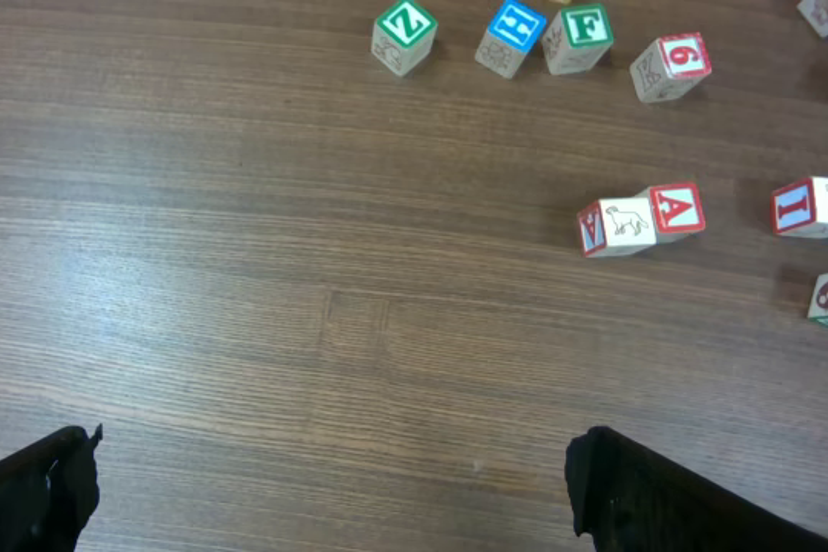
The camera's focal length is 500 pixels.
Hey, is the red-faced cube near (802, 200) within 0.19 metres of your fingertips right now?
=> no
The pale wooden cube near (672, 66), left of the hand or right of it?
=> right
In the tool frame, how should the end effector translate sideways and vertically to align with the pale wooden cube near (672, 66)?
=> right: 0.208 metres and up: 0.055 metres
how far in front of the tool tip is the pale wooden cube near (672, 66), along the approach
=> 0.267 metres
